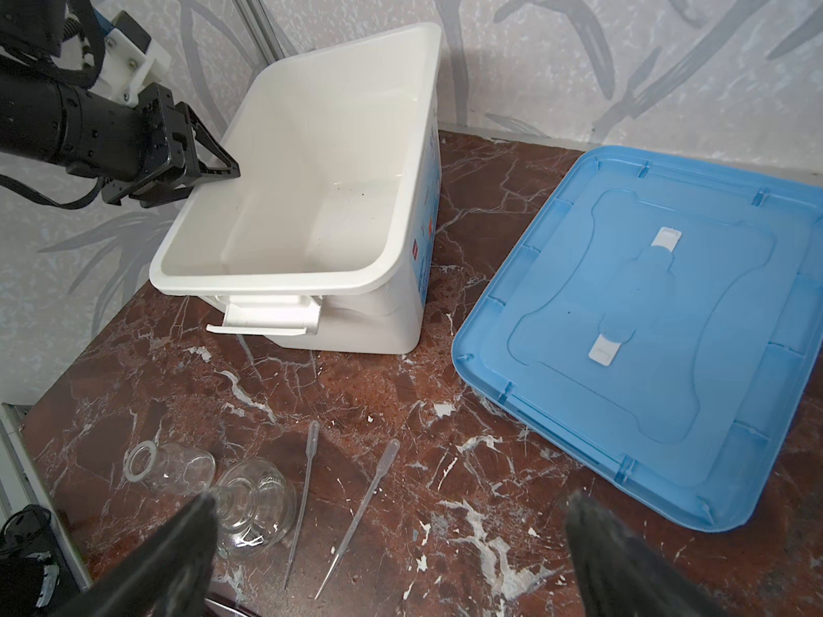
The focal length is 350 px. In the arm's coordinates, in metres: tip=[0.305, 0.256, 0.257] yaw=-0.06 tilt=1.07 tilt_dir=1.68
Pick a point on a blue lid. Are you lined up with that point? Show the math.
Blue lid: at (680, 347)
Going straight down, the gripper lands at: (472, 537)
Gap right in the picture ≈ 0.204 m
Gap up in the picture ≈ 0.131 m
Picture right, in the arm's axes = (cos(yaw), sin(yaw)) = (cos(-0.06), sin(-0.06)) = (0.998, -0.060)
Picture up, in the arm's axes = (-sin(yaw), cos(yaw)) = (0.060, 0.998)
Move = gap right × picture right + gap up × picture up = 0.204 × (0.998, -0.060) + 0.131 × (0.060, 0.998) = (0.211, 0.118) m
Goal = tip + move = (0.305, 0.256) + (0.211, 0.118) = (0.516, 0.374) m
Distance to move = √(0.211² + 0.118²) = 0.242 m
Lined up (within 0.02 m)? 0.242 ≥ 0.02, so no
